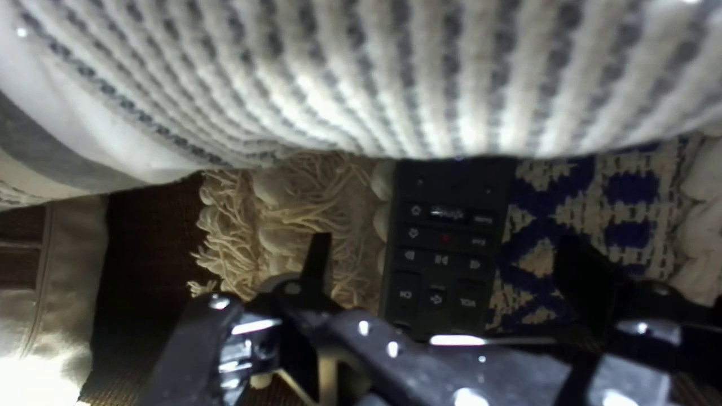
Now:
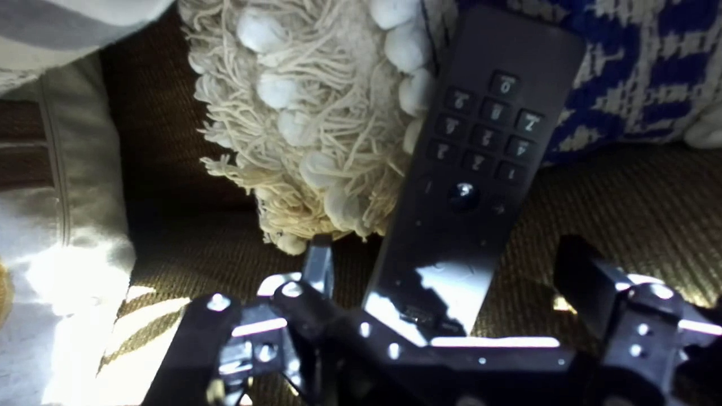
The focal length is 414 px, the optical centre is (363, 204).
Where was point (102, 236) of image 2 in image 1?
[66, 344]
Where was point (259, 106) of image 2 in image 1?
[255, 244]
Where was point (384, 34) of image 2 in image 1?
[376, 206]
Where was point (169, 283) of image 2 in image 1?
[120, 402]
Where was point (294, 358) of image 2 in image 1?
moved
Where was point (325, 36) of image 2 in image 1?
[331, 201]
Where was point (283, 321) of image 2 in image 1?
moved
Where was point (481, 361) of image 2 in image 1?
on the gripper
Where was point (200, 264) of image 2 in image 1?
hidden
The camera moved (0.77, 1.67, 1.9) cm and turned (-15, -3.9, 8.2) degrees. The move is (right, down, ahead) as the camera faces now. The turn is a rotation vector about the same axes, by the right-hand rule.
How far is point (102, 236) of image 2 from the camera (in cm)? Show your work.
In image 1: (66, 344)
Lens distortion: small
Corrected for the turn = (66, 344) rotated by (15, 3.9, -8.2) degrees = (136, 262)
Parallax in x = 136 - 102 = 34 px
Pixels from centre = 136 - 363 = -227 px
Depth = (focal length · move right - pixels from centre · move ahead) / parallax = (414 · 0.77 - (-227) · 1.9) / 34 = (318.78 - (-431.3)) / 34 = 750.08 / 34 = 22.1 cm
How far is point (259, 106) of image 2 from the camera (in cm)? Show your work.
In image 1: (255, 244)
Lens distortion: small
Corrected for the turn = (255, 244) rotated by (15, 3.9, -8.2) degrees = (283, 148)
Parallax in y = 148 - 106 = 42 px
Pixels from centre = 148 - 204 = -56 px
Depth = (focal length · move down - pixels from centre · move ahead) / parallax = (414 · 1.67 - (-56) · 1.9) / 42 = (691.38 - (-106.4)) / 42 = 797.78 / 42 = 19.0 cm
